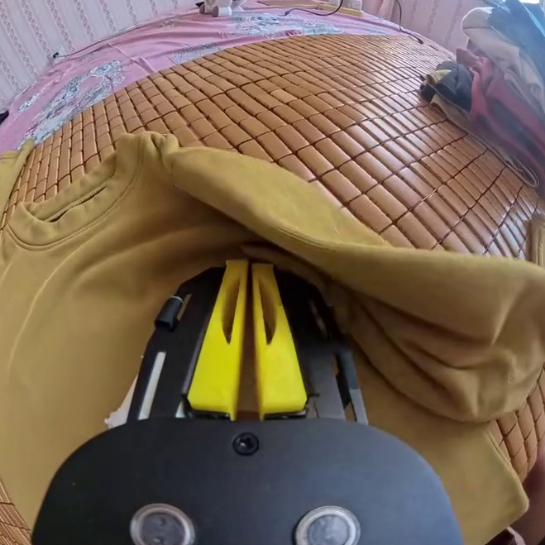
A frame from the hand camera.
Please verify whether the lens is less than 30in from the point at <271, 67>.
yes
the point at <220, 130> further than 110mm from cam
yes
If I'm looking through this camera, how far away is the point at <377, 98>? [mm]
281mm
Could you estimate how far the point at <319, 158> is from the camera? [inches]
8.8in
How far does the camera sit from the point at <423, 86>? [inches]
11.2in
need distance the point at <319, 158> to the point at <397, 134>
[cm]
13.2cm
